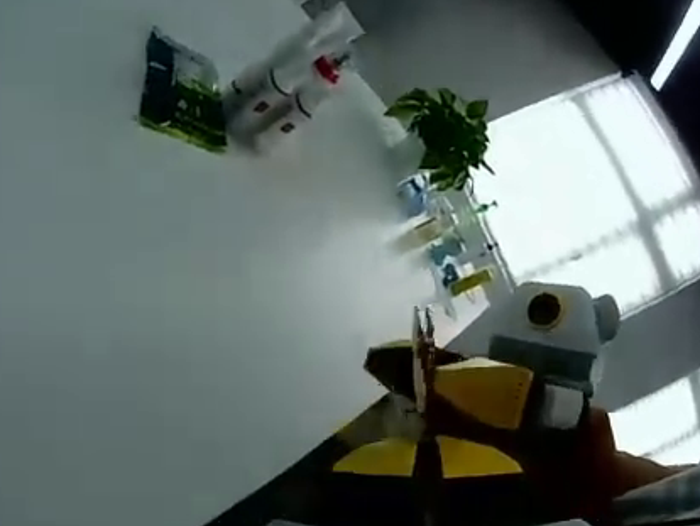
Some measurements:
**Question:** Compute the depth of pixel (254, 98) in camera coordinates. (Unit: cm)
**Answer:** Roughly 35.3 cm from the viewpoint.

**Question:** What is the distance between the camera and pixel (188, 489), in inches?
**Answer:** It's about 6.7 in away.

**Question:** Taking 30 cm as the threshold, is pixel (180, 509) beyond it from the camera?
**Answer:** No

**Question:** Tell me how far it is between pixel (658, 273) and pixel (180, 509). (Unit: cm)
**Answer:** About 281.3 cm apart.

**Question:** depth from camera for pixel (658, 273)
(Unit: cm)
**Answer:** Pixel (658, 273) sits about 182.9 cm away.

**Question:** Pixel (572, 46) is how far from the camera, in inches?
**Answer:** Estimated at 81.0 in.

